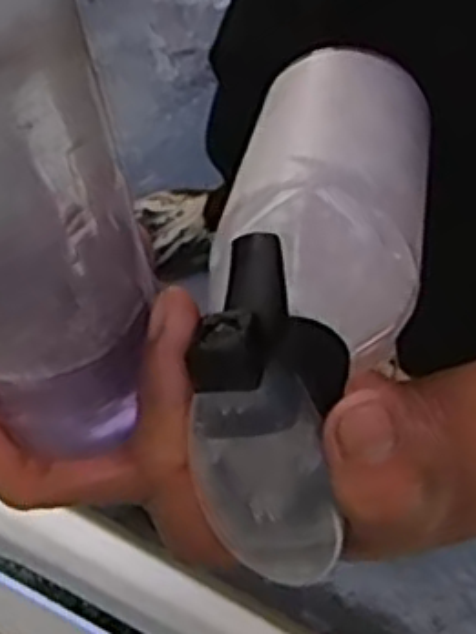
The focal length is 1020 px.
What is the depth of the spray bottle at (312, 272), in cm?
33.0
